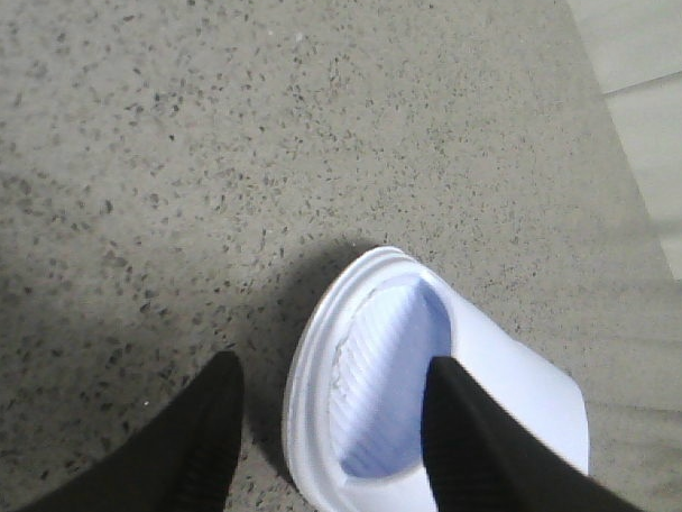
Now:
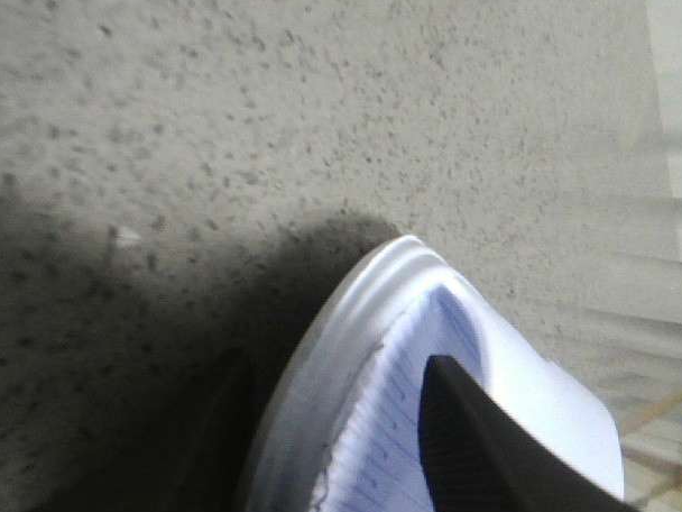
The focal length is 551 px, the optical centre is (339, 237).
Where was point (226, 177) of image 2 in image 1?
[317, 211]
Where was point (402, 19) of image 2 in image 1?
[414, 127]
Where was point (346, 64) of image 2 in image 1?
[381, 152]
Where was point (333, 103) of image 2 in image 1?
[375, 174]
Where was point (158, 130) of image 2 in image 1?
[284, 181]
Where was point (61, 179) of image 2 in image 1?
[242, 200]
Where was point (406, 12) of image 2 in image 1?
[416, 123]
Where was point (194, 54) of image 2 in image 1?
[301, 142]
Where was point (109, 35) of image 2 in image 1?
[263, 131]
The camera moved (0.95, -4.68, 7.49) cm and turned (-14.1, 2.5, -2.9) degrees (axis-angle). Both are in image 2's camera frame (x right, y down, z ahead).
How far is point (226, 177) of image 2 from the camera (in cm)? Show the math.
Match in image 1: (317, 211)
Lens distortion: small
With the camera's turn undone = (317, 211) rotated by (14.1, -2.5, 2.9) degrees = (296, 69)
Parallax in y = 69 - 177 = -108 px
Pixels from centre = 69 - 237 = -168 px
Depth = (focal length * move down - pixels from centre * move ahead) / parallax = (551 * (-4.68) - (-168) * 7.49) / (-108) = (-2578.68 - (-1258.32)) / (-108) = -1320.36 / (-108) = 12.2 cm
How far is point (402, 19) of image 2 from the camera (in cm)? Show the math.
Match in image 1: (414, 127)
Lens distortion: small
With the camera's turn undone = (414, 127) rotated by (14.1, -2.5, 2.9) degrees = (404, -20)
Parallax in y = -20 - 19 = -39 px
Pixels from centre = -20 - 237 = -257 px
Depth = (focal length * move down - pixels from centre * move ahead) / parallax = (551 * (-4.68) - (-257) * 7.49) / (-39) = (-2578.68 - (-1924.93)) / (-39) = -653.75 / (-39) = 16.8 cm
